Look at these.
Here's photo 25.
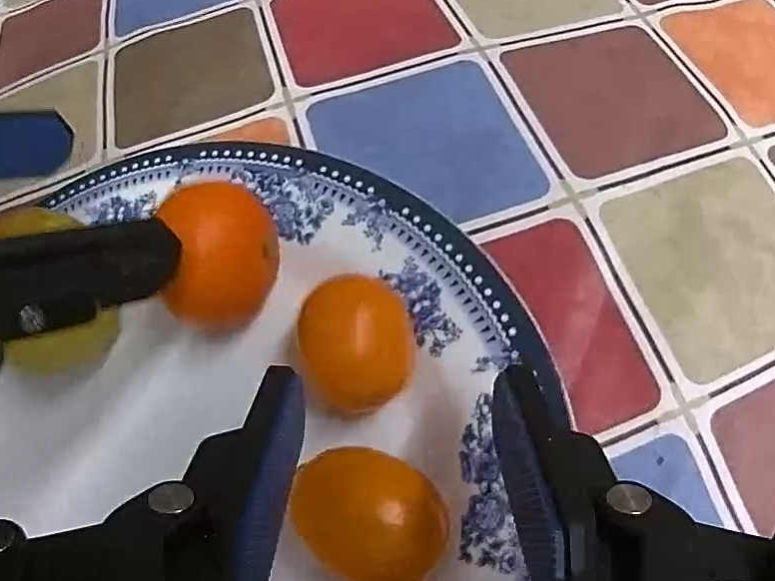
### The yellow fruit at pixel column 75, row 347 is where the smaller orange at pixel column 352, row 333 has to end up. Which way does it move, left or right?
left

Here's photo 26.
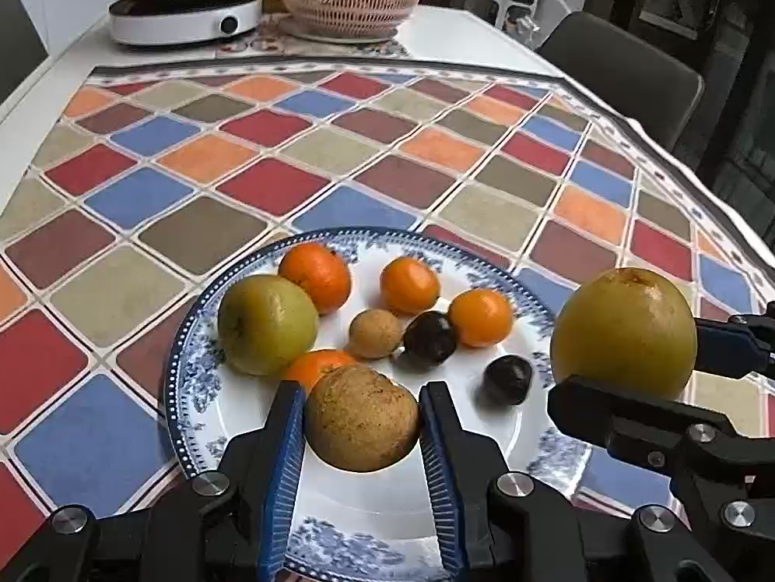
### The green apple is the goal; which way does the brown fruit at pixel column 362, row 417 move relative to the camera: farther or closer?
farther

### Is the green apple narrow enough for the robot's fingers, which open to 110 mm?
yes

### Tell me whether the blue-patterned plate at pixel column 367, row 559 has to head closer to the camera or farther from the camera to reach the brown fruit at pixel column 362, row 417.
closer

